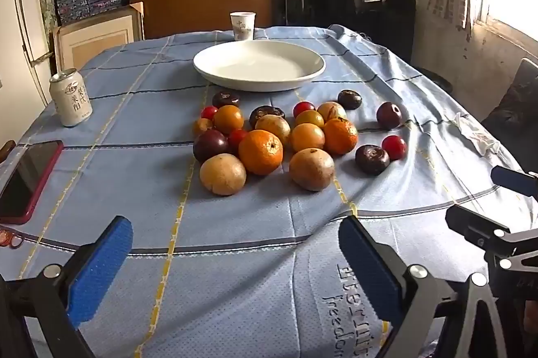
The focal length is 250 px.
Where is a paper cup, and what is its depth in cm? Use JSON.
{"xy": [241, 20], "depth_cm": 64.0}
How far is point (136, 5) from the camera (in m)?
1.245
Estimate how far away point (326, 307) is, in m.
0.133
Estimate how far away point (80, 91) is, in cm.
36.1
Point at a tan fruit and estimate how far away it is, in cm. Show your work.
Location: (223, 175)
Edge pixels: (204, 186), (242, 163)
Span in pixels = √((242 - 204)² + (186 - 163)²) = 44 px
Real span ≈ 4.3 cm
Distance from the camera = focal length · real span / span in pixels = 250 · 4.3 / 44 = 24.4 cm
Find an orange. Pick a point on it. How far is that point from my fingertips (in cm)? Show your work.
Where the fingertips would meet: pixel (234, 214), depth ≈ 13.1 cm
Orange: pixel (259, 149), depth ≈ 24.8 cm
Ahead = object depth - fingertip depth = 24.8 - 13.1 = 11.7 cm
Right of the fingertips ≈ 2.5 cm
Down from the fingertips ≈ -3.4 cm
Straight-line distance = √(ahead² + right² + down²) = √(11.7² + 2.5² + (-3.4)²) = 12.4 cm
